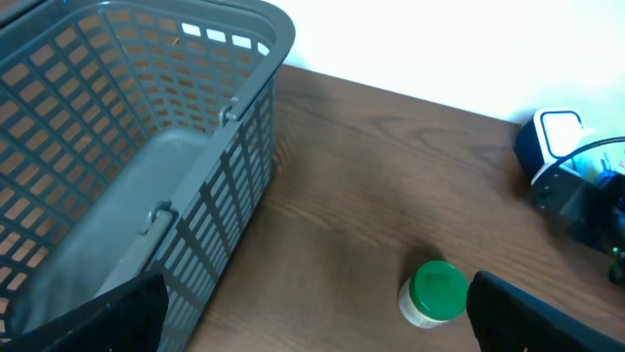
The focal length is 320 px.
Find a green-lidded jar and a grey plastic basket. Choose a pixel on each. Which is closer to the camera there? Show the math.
Green-lidded jar: at (433, 292), depth: about 37.2 cm
Grey plastic basket: at (138, 76), depth: about 46.2 cm
Depths: 37.2 < 46.2
Closer: green-lidded jar
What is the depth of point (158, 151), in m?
0.55
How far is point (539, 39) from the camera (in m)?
0.51
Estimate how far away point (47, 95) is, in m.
0.36
